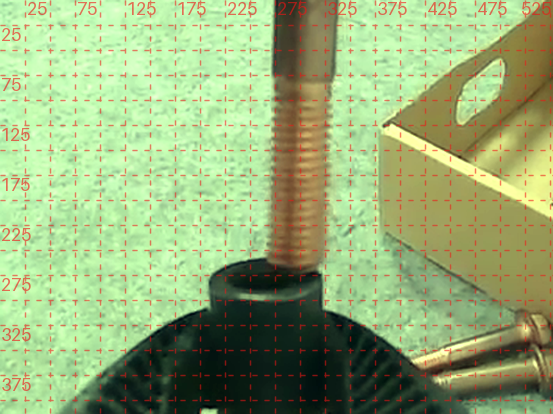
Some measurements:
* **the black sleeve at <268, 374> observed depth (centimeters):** 12.0
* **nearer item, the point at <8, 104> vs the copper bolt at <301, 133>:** copper bolt at <301, 133>
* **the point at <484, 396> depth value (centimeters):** 27.3
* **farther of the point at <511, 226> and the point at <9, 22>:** point at <9, 22>
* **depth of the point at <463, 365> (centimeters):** 28.0
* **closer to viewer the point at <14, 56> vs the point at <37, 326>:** point at <37, 326>
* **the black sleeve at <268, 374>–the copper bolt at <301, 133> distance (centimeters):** 4.1
